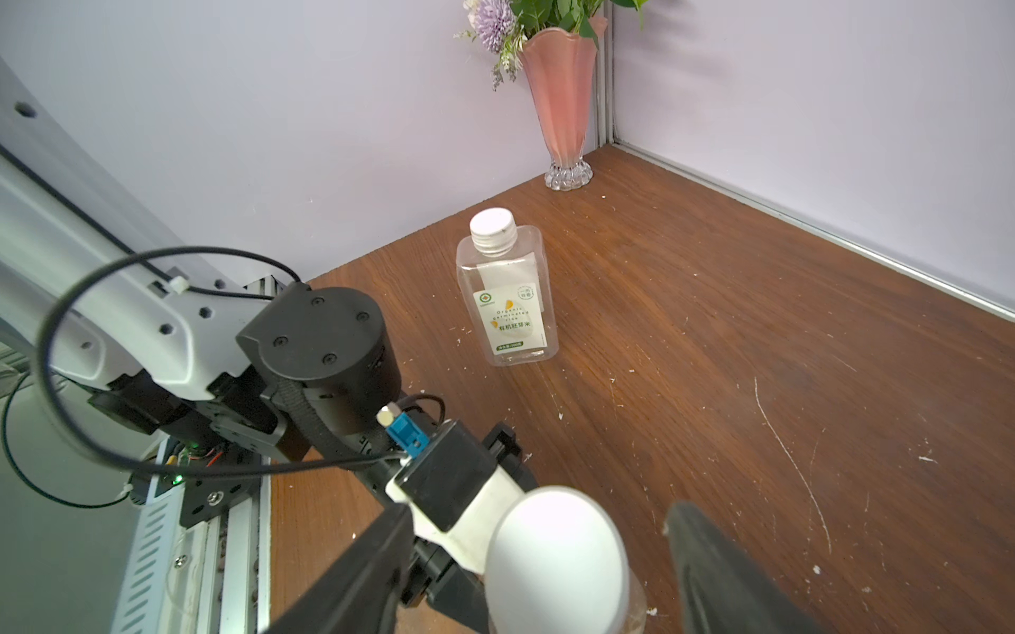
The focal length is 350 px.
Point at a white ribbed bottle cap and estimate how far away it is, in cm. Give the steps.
Position in the image: (495, 232)
Opposite edges: (489, 209), (498, 254)
Span in the image = sqrt((498 - 489)^2 + (254 - 209)^2) = 46 px
Real span ≈ 4.2 cm
Depth = focal length * real span / span in the image = 350 * 4.2 / 46 = 32.0 cm
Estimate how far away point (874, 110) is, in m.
0.395
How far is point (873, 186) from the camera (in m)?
0.421
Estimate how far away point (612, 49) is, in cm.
67.5
